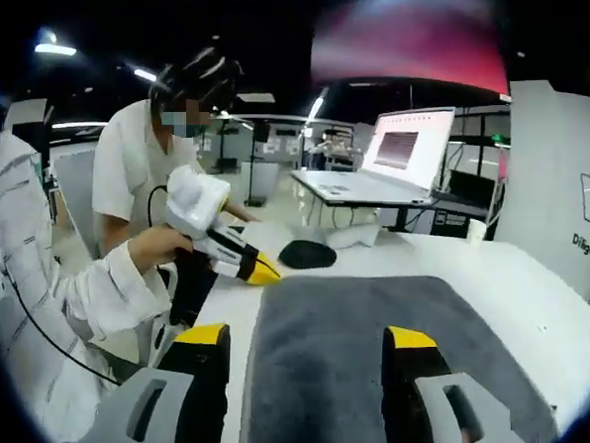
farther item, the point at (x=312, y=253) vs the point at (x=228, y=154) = point at (x=228, y=154)
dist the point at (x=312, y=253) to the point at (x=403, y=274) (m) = 0.178
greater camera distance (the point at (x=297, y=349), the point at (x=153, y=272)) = point at (x=153, y=272)
